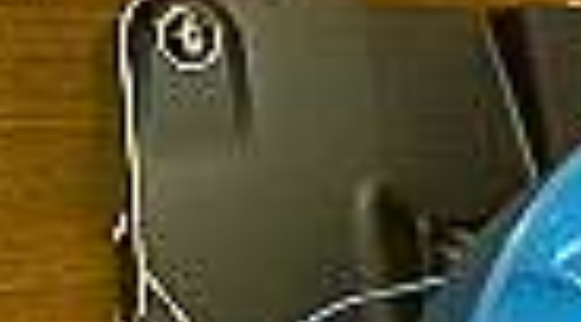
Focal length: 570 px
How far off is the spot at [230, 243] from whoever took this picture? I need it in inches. I'd estimate 17.9 inches.
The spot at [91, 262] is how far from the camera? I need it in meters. 0.716 meters from the camera.
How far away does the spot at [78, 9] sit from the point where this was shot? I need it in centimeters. Roughly 74.6 centimeters from the viewpoint.
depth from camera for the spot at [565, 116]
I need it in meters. About 0.622 meters.
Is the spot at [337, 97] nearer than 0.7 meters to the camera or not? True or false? true
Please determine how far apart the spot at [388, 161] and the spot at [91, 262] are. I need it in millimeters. Straight line: 415 millimeters.
